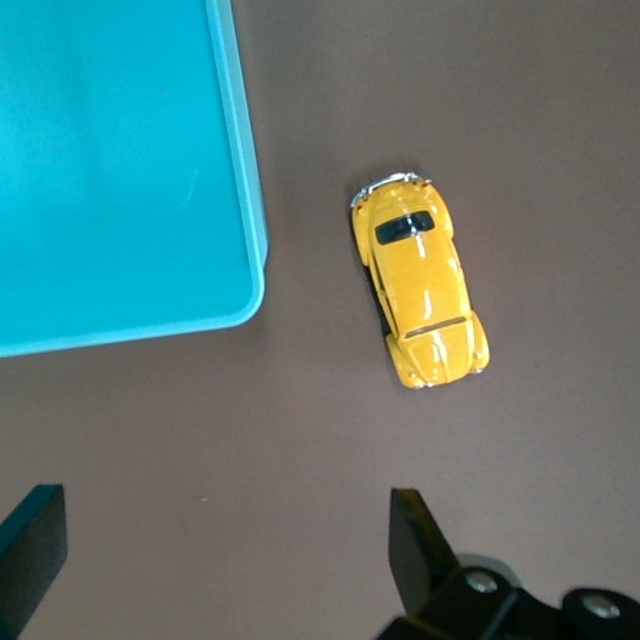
**Question:** How much is the width of the yellow beetle car at pixel <400, 217>?
**Answer:** Approximately 4.5 cm.

**Question:** Give me the depth of the yellow beetle car at pixel <400, 217>.
**Answer:** Approximately 27.2 cm.

**Question:** Give an estimate of the overall length of the yellow beetle car at pixel <400, 217>.
**Answer:** Approximately 11.2 cm.

**Question:** Measure how far the yellow beetle car at pixel <400, 217> and the cyan plastic bin at pixel <35, 182> are from each other.
**Answer:** Approximately 19.7 cm.

